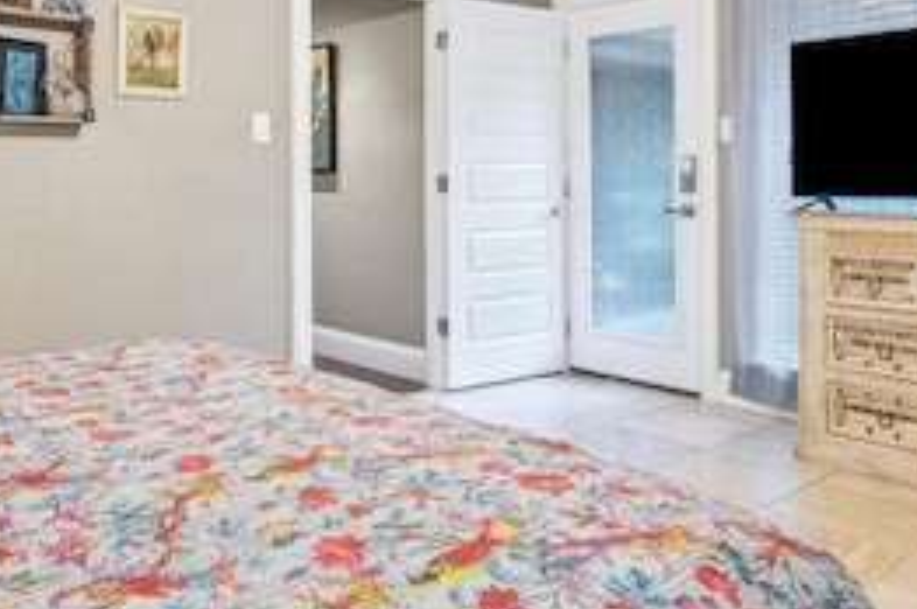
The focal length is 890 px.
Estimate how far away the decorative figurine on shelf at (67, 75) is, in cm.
328.7
